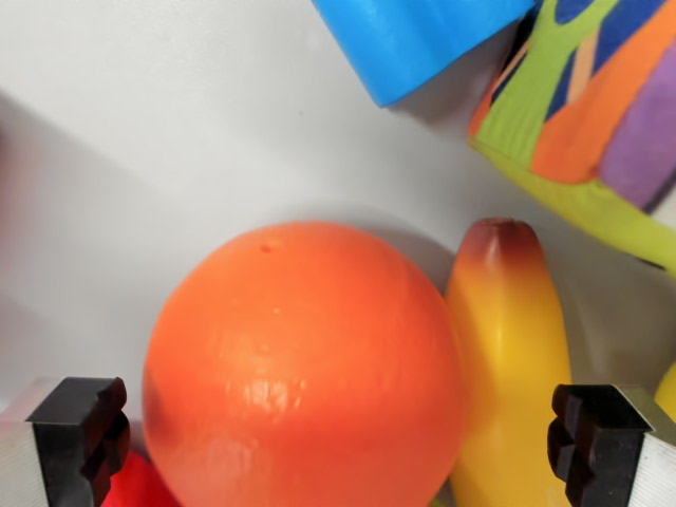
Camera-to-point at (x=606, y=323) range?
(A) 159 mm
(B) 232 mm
(A)

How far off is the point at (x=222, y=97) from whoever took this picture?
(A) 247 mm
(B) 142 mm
(B)

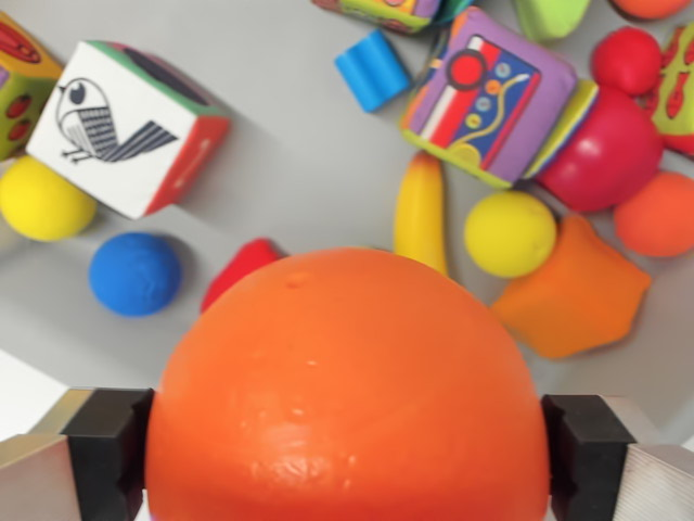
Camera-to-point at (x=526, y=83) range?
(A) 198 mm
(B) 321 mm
(B)

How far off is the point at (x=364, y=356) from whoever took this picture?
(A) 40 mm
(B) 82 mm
(B)

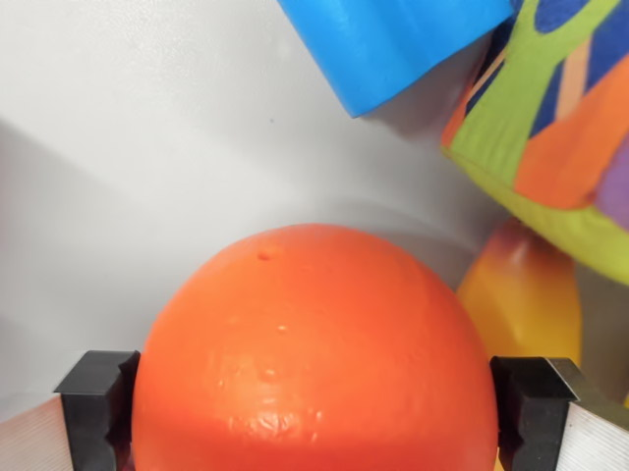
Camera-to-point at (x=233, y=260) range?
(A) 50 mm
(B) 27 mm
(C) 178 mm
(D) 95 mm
(D)

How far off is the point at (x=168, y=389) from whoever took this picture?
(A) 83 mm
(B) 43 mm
(A)

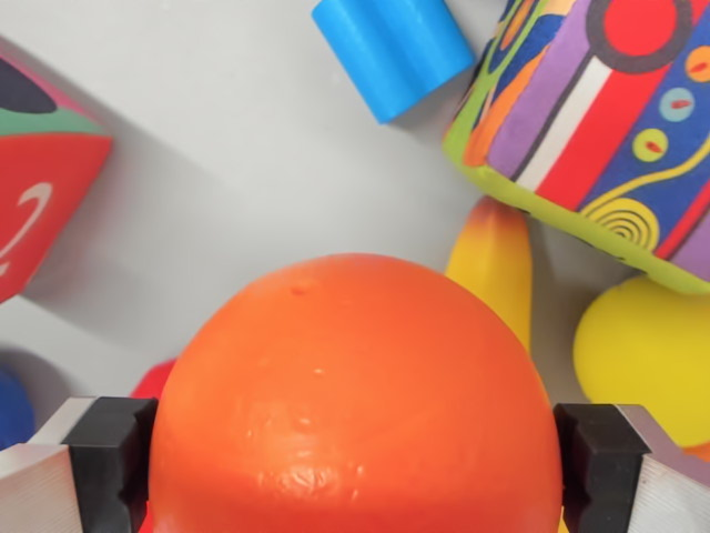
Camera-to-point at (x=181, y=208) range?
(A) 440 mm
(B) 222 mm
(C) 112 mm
(B)

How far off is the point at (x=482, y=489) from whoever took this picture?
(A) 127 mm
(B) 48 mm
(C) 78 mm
(C)

